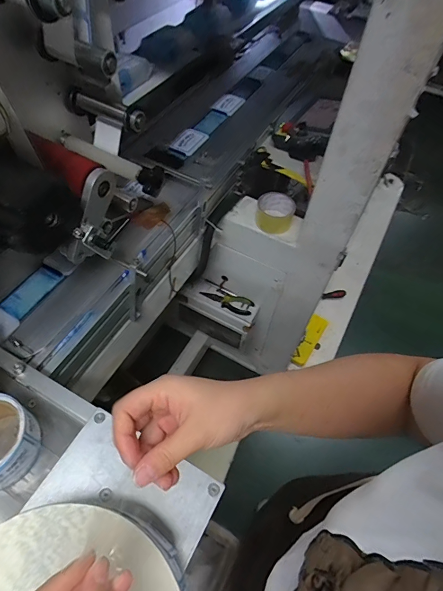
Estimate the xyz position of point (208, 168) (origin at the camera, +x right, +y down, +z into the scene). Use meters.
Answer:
(-0.028, -0.269, 0.773)

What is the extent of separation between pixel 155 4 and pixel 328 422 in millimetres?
1496

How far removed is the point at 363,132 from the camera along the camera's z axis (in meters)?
0.554

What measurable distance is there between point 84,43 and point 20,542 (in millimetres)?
536

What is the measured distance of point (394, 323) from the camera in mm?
1579

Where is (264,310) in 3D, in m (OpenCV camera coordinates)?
(0.123, 0.044, 1.047)

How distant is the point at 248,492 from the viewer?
42.28 inches

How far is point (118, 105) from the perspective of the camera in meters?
0.552

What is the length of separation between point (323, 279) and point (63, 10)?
26.59 inches

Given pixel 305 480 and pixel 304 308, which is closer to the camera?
pixel 305 480

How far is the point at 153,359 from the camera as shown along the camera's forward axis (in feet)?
4.089

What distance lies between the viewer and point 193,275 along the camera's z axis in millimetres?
932

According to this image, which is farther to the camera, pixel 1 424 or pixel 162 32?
pixel 162 32

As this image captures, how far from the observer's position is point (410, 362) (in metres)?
0.380

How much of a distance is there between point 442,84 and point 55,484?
276.5cm

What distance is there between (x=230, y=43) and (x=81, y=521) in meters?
1.341

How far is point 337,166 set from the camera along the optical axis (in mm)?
620

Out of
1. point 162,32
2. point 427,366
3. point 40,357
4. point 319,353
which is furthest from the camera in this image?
point 319,353

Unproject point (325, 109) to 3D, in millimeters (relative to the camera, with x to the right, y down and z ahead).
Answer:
(262, -469, 918)

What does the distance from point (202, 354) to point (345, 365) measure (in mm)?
1021

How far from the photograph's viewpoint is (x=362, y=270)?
5.342 feet

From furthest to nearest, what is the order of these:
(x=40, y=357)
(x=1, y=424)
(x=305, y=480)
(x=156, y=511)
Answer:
(x=305, y=480)
(x=40, y=357)
(x=1, y=424)
(x=156, y=511)

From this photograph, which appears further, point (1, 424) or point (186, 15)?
point (186, 15)
